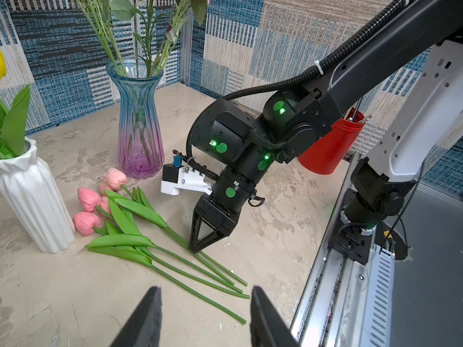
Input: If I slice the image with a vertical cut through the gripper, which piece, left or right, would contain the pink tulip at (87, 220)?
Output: Left
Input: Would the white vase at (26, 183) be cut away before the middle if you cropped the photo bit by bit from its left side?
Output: Yes
